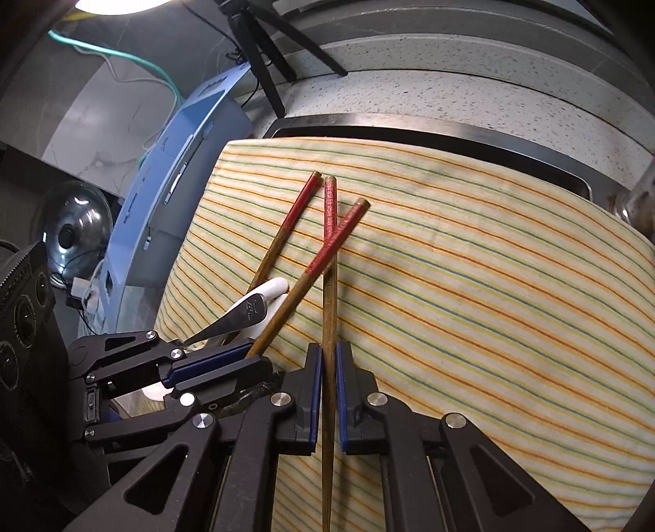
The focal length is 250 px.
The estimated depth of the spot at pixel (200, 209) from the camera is 23 cm.
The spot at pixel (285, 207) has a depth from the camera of 18 cm.
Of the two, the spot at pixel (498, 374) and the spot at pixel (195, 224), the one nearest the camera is the spot at pixel (498, 374).
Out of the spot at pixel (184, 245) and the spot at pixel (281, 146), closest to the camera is the spot at pixel (281, 146).
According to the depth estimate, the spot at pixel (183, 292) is 21 cm from the camera.
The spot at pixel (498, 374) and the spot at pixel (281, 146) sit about 23 cm from each other.
